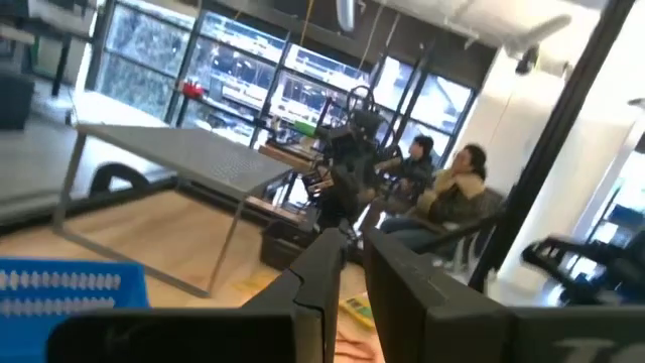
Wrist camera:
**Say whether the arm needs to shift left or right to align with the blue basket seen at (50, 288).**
That's left.

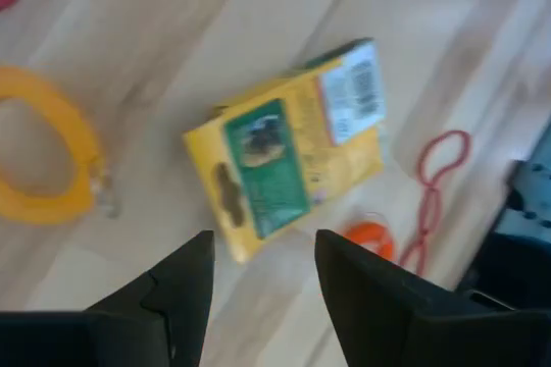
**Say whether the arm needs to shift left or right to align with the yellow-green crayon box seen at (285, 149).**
That's right.

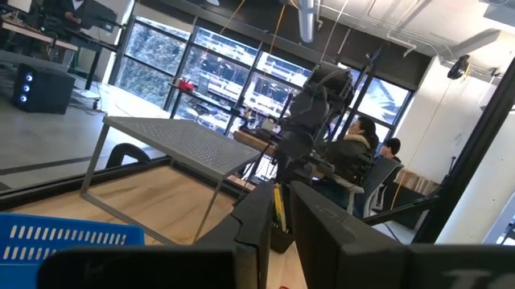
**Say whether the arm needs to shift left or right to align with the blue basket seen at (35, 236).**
That's left.

